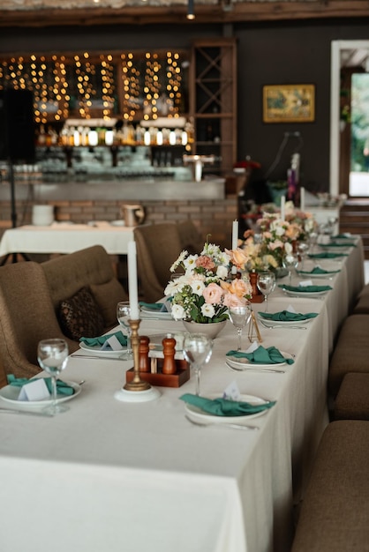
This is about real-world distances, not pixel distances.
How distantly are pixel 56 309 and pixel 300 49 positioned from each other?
25.5 feet

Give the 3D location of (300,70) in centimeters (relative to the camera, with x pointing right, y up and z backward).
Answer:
(158, 281, -1030)

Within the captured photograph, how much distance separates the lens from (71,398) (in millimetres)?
2047

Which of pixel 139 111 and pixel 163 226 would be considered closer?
pixel 163 226

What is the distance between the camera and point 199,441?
1.75 metres

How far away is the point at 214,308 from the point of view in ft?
8.73

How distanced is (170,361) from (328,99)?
8.75 metres

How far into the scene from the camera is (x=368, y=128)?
1507cm

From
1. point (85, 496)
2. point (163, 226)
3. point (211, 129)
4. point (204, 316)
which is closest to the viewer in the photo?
point (85, 496)

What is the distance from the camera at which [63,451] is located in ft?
5.58

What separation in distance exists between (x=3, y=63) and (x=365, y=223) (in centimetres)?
613

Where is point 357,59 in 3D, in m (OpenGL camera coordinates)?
(2.93, 3.66, -12.76)

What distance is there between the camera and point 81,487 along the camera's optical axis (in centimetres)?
164

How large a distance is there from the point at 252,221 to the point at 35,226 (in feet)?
6.88

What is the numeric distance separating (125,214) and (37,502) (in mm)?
5447

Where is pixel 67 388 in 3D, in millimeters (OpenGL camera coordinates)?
(-320, -308, -2072)

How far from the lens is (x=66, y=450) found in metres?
1.71

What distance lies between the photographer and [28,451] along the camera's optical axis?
1699mm

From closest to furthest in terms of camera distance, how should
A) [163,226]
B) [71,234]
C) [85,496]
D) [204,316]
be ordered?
[85,496]
[204,316]
[163,226]
[71,234]

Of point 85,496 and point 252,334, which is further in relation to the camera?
point 252,334

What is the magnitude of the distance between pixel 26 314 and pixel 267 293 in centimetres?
101

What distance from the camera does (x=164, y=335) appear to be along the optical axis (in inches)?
106

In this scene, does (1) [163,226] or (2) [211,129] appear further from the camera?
(2) [211,129]
